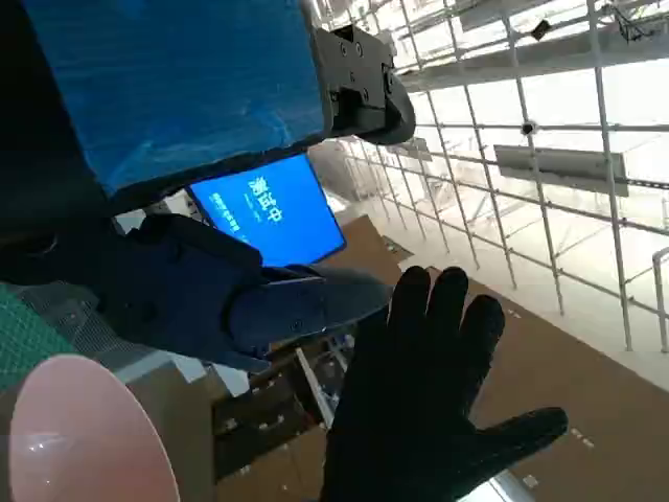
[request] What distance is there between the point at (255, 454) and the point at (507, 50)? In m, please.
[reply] 3.28 metres
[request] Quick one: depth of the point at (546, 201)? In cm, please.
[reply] 327 centimetres
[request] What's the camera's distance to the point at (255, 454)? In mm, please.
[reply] 2716 millimetres
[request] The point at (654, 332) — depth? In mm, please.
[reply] 2787 millimetres
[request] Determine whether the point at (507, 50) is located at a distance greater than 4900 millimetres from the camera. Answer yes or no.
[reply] No
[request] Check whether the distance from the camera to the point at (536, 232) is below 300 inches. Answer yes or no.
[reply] Yes
